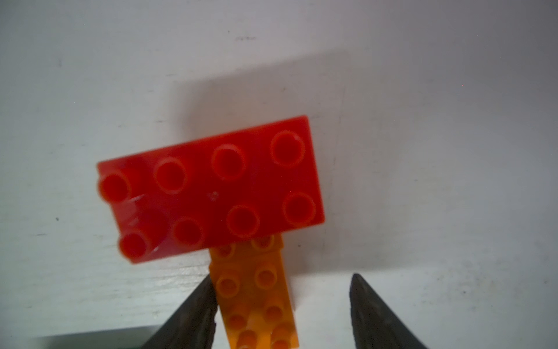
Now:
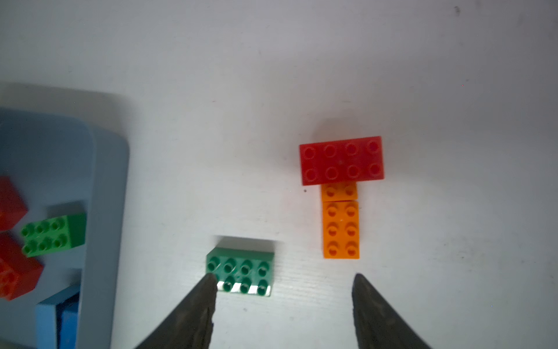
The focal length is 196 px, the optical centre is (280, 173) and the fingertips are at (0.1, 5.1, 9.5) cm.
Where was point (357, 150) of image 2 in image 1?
[245, 164]
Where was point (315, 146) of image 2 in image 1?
[128, 166]
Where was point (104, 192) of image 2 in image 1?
out of view
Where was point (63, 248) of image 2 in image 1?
out of view
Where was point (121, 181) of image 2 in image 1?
out of view
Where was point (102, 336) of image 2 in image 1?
out of view
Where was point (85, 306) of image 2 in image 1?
out of view
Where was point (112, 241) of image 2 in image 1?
out of view
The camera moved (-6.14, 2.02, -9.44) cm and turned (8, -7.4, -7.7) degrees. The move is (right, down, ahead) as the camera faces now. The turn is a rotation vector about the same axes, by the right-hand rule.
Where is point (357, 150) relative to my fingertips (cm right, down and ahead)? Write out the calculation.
Same point in image 1: (245, 164)
Lens distortion: small
Without the rotation = (245, 164) rotated by (-8, 7.4, 7.7) degrees = (270, 188)
Parallax in x = 270 - 357 = -87 px
Pixels from centre = 270 - 280 = -10 px
Depth = (focal length · move right - pixels from centre · move ahead) / parallax = (196 · (-6.14) - (-10) · (-9.44)) / (-87) = (-1203.44 - 94.4) / (-87) = -1297.84 / (-87) = 14.9 cm
Right of the camera ≈ 5.9 cm
Down from the camera ≈ -1.6 cm
Offset = (right, down, depth) - fingertips = (5.9, -1.6, 14.9) - (0.1, 5.1, 9.5) = (5.8, -6.7, 5.4) cm
Is that point where the fingertips would close? no
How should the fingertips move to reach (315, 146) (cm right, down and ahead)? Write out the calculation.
Same point in image 1: (128, 166)
Lens distortion: small
Without the rotation = (128, 166) rotated by (-8, 7.4, 7.7) degrees = (166, 176)
Parallax in x = 166 - 315 = -149 px
Pixels from centre = 166 - 280 = -114 px
Depth = (focal length · move right - pixels from centre · move ahead) / parallax = (196 · (-6.14) - (-114) · (-9.44)) / (-149) = (-1203.44 - 1076.16) / (-149) = -2279.6 / (-149) = 15.3 cm
Right of the camera = (x - centre x) · depth / focal length = (315 - 280) · 15.3 / 196 = 2.7 cm
Down from the camera = (y - centre y) · depth / focal length = (146 - 173) · 15.3 / 196 = -2.1 cm
Offset = (right, down, depth) - fingertips = (2.7, -2.1, 15.3) - (0.1, 5.1, 9.5) = (2.6, -7.2, 5.8) cm
Is that point where the fingertips would close? no
